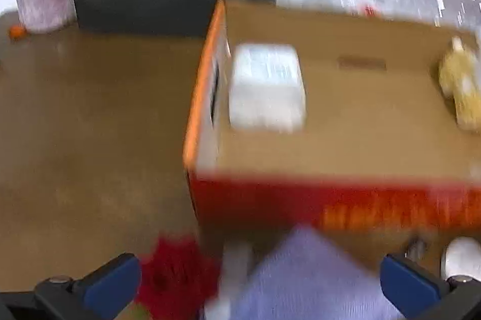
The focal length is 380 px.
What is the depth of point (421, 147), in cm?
32.8
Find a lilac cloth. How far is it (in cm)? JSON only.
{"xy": [304, 300], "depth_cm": 19.1}
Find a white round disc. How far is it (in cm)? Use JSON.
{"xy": [465, 260], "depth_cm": 24.4}
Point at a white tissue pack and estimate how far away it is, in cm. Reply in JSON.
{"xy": [267, 88], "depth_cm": 30.9}
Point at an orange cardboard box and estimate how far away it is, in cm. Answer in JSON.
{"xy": [364, 199], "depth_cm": 22.9}
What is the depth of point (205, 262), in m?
0.22
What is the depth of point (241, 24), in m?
0.37
